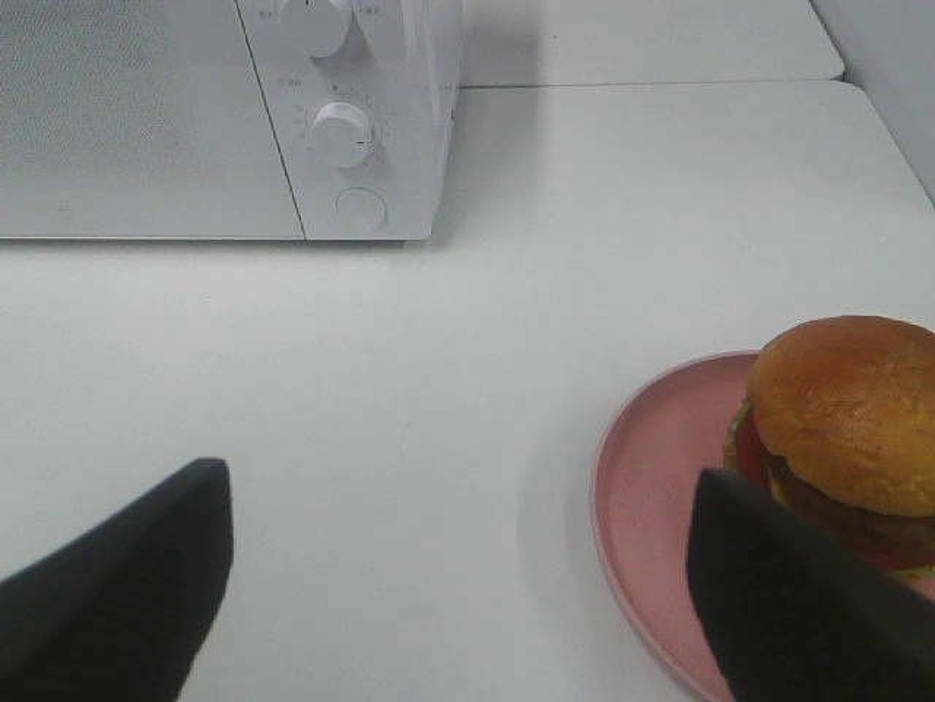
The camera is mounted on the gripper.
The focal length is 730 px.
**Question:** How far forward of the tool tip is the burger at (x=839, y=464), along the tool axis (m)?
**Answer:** Looks like 0.148 m.

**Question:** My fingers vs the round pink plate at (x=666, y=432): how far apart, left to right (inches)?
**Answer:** Should be 4.2 in to the right.

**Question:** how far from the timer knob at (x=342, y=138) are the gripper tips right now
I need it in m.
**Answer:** roughly 0.374 m

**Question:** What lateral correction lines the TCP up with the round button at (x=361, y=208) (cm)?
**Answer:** 7.0 cm to the left, approximately.

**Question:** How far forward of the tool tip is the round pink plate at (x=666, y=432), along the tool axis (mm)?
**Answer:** Approx. 248 mm.

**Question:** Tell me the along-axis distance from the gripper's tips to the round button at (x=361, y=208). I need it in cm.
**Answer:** Approximately 40.8 cm.

